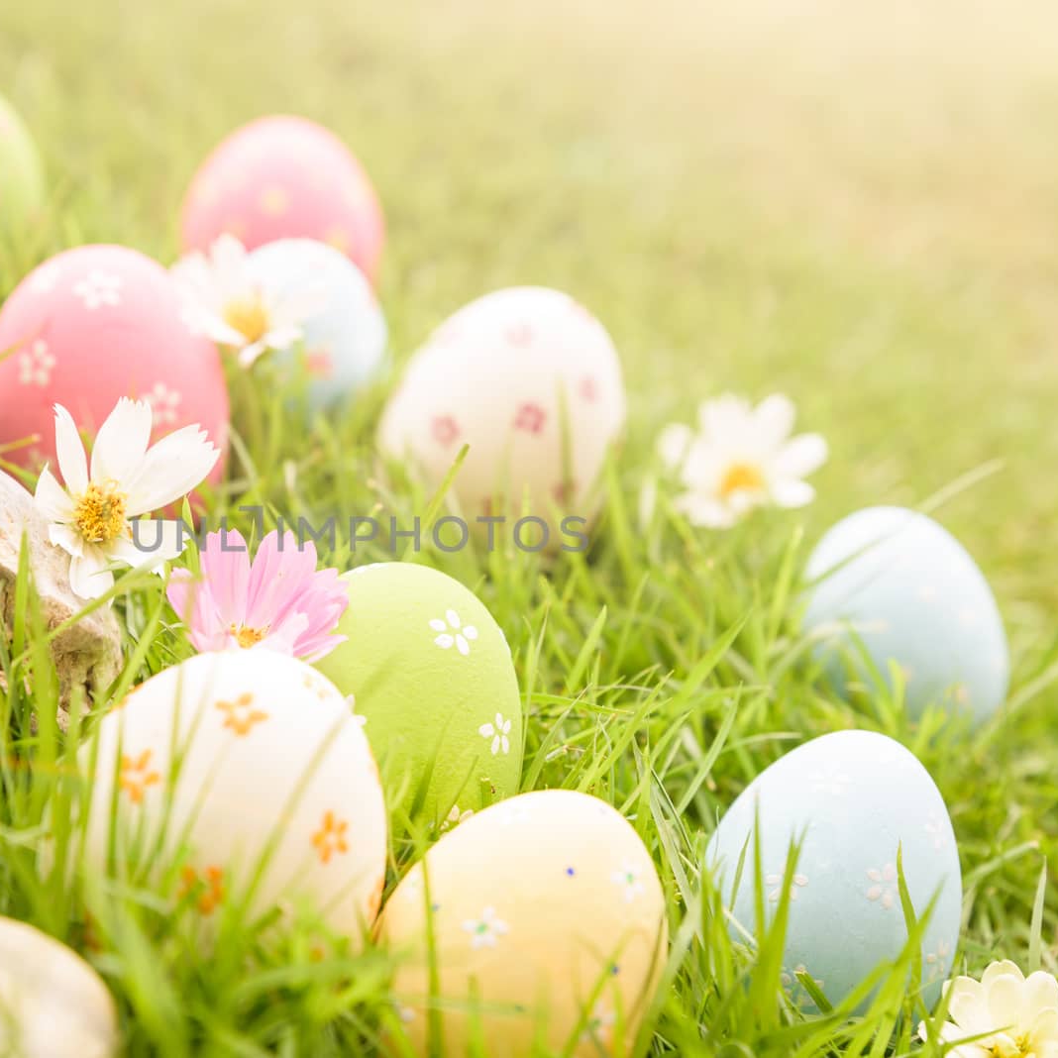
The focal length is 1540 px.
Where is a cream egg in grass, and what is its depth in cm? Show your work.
Position in the image: (238, 793)
Edges: (95, 735), (384, 856)
Size in the image = sqrt((384 - 95)**2 + (856 - 735)**2) = 313 px
Real size ~ 4.6 cm
Depth = focal length * real size / size in the image = 1540 * 4.6 / 313 = 22.6 cm
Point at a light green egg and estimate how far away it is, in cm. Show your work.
Position in the image: (432, 689)
Edges: (384, 563), (473, 809)
Size in the image = sqrt((473 - 384)**2 + (809 - 563)**2) = 262 px
Real size ~ 4.6 cm
Depth = focal length * real size / size in the image = 1540 * 4.6 / 262 = 27.0 cm
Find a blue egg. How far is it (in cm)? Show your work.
Position in the image: (842, 862)
Edges: (792, 751), (924, 1002)
Size in the image = sqrt((924 - 792)**2 + (1002 - 751)**2) = 284 px
Real size ~ 4.8 cm
Depth = focal length * real size / size in the image = 1540 * 4.8 / 284 = 26.0 cm
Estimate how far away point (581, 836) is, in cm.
23.4
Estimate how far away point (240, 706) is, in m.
0.228
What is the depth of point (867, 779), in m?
0.266
